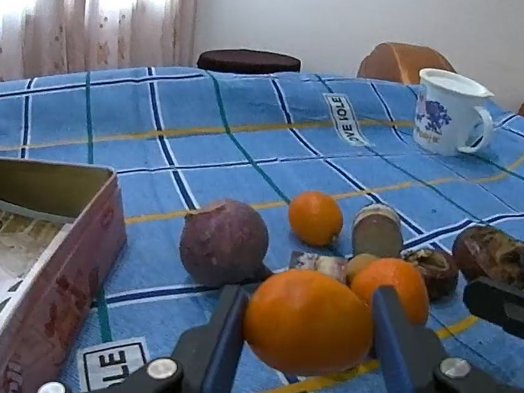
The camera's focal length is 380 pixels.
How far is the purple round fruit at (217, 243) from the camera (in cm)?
20.5
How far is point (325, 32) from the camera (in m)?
2.375
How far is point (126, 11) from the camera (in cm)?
154.8
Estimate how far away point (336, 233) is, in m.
0.258
